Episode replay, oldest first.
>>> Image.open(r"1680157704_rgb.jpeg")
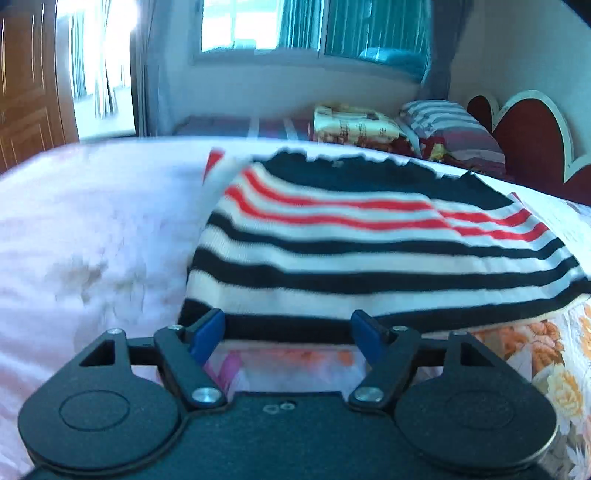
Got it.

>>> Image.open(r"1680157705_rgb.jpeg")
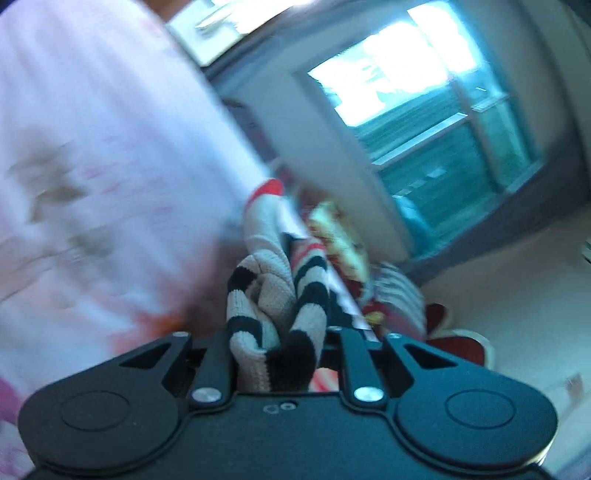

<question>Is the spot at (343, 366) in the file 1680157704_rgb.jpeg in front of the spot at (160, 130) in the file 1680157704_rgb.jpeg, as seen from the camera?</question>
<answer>Yes</answer>
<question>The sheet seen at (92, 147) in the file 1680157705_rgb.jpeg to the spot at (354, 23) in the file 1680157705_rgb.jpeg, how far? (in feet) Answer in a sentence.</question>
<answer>A straight line from the sheet seen at (92, 147) in the file 1680157705_rgb.jpeg to the spot at (354, 23) in the file 1680157705_rgb.jpeg would be 6.1ft long.</answer>
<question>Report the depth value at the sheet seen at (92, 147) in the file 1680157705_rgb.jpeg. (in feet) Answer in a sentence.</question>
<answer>By my estimate, the sheet seen at (92, 147) in the file 1680157705_rgb.jpeg is 0.4ft from the camera.</answer>
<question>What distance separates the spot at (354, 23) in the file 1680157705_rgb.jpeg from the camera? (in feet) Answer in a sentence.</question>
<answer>The spot at (354, 23) in the file 1680157705_rgb.jpeg sits 4.1ft from the camera.</answer>
